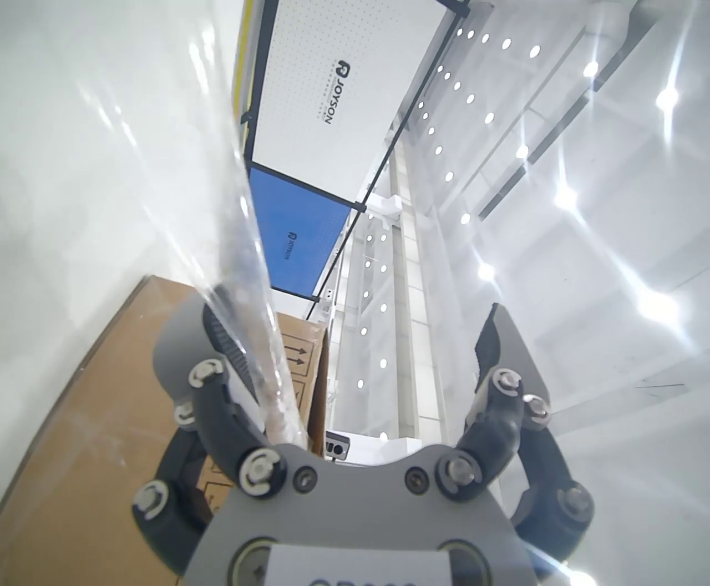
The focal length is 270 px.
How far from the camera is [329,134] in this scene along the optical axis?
6.568 feet

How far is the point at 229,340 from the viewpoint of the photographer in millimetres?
97

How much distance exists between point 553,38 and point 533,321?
490.2 cm

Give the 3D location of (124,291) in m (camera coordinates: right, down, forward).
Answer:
(-0.187, -0.001, 0.199)

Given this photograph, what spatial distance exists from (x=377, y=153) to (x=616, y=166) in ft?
12.442

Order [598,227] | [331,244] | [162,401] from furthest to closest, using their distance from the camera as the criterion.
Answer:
[598,227]
[331,244]
[162,401]

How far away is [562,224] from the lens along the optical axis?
4.157 metres

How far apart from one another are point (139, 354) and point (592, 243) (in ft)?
16.653

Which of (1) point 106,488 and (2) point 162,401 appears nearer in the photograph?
(1) point 106,488

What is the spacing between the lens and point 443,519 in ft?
0.169

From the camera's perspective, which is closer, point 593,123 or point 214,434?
point 214,434

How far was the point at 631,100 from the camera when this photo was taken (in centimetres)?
322.0

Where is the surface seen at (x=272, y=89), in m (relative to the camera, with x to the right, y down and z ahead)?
(-0.641, -1.444, 1.817)

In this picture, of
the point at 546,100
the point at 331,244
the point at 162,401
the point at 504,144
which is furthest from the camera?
the point at 504,144

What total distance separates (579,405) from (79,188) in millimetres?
4850

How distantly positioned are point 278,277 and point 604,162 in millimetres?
4848

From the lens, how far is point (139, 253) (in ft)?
0.669

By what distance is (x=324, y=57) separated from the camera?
1.664 meters

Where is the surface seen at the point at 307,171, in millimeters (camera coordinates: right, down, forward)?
(-468, -1026, 2218)

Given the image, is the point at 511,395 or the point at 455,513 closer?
the point at 455,513

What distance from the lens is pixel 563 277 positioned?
408.2 cm

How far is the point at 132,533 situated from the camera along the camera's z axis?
0.139 meters

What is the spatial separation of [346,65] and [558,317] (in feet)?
14.427
